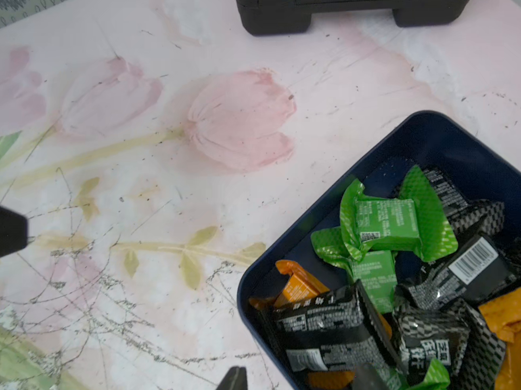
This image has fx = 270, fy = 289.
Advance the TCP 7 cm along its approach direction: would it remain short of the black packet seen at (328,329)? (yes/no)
No.
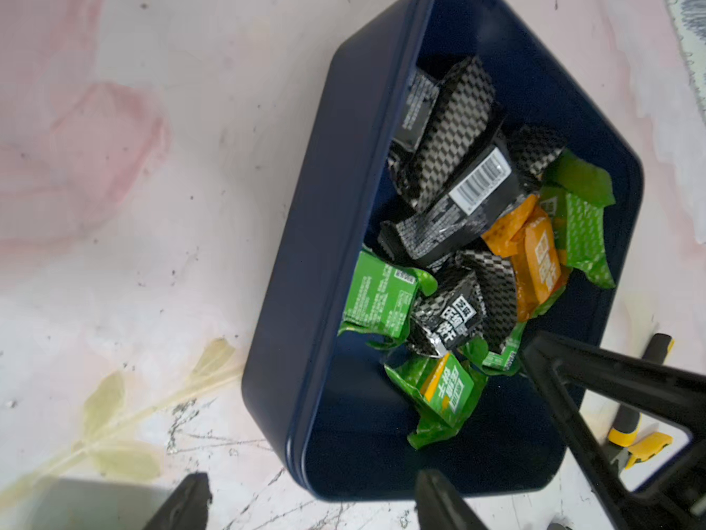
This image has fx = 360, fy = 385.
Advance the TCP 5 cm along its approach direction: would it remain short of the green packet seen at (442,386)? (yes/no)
Yes.
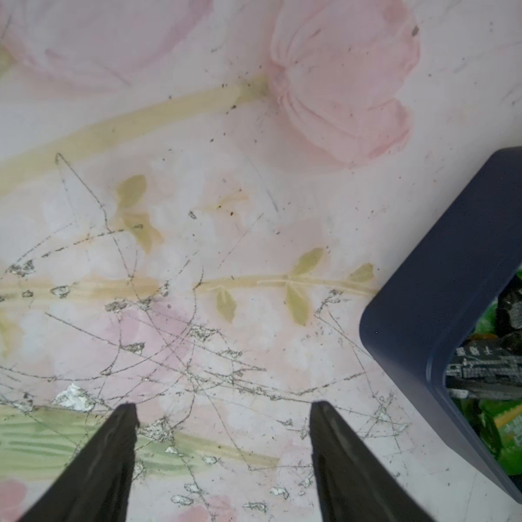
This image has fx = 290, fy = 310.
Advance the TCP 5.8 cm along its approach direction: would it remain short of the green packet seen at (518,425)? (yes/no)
Yes.
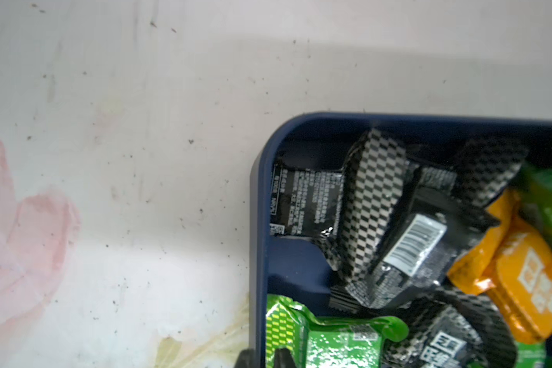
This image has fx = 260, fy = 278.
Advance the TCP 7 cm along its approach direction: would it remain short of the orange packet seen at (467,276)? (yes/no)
No.
